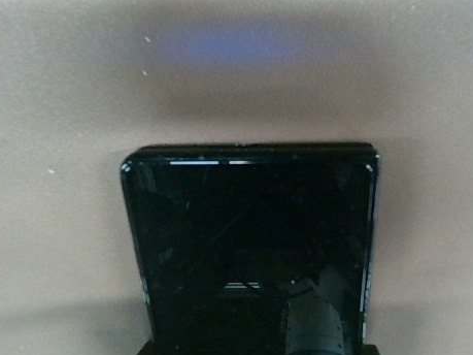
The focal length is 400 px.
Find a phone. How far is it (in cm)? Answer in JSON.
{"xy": [252, 235], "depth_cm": 11.8}
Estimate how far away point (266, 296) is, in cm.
12.6
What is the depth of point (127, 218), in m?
0.124
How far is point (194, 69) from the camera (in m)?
0.106
